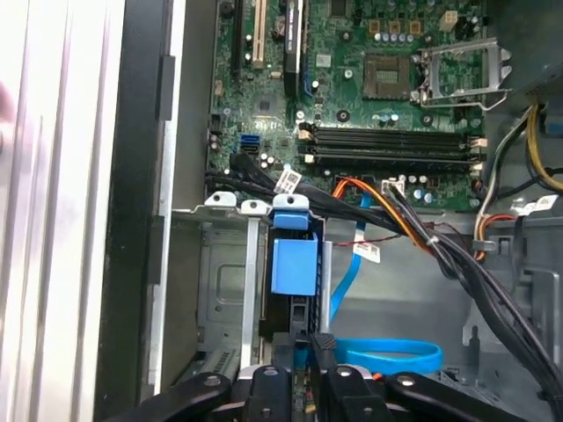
**Depth to the spot at pixel <106, 104>, please. Use cm.**
34.2cm.

**Depth to the spot at pixel <91, 100>, please. Use cm.**
34.3cm.

**Depth to the spot at pixel <201, 168>, please. Use cm.**
28.9cm.

**Depth to the spot at pixel <327, 306>, please. Use cm.**
17.7cm.

**Depth to the spot at pixel <234, 160>, please. Use cm.**
28.3cm.

**Depth to the spot at pixel <296, 76>, please. Use cm.**
25.5cm.

